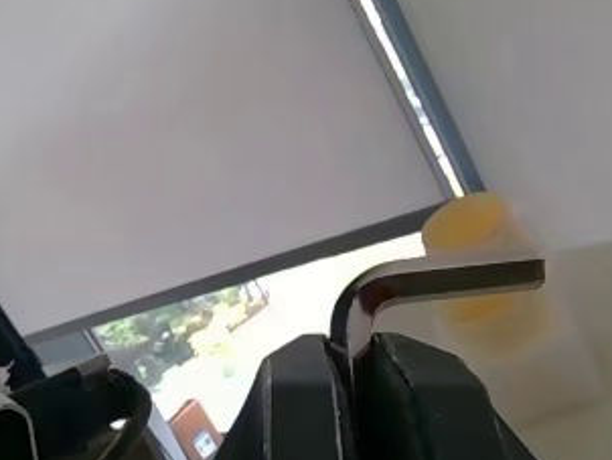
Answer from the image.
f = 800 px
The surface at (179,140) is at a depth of 44.2 inches.
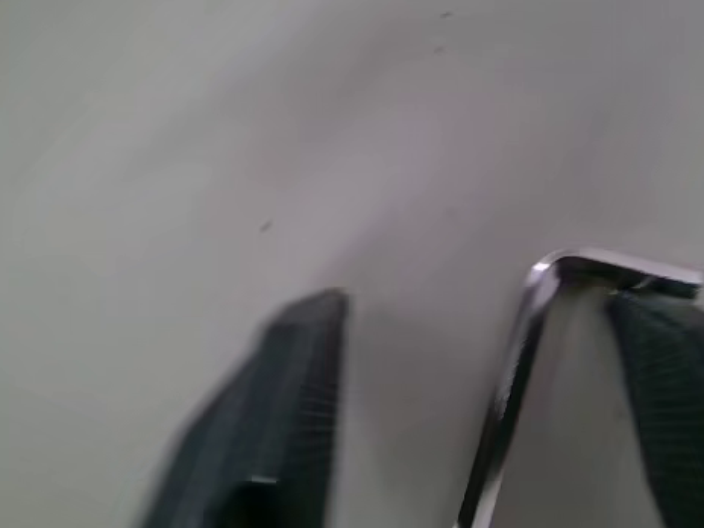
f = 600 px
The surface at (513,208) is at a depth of 4.1 inches.
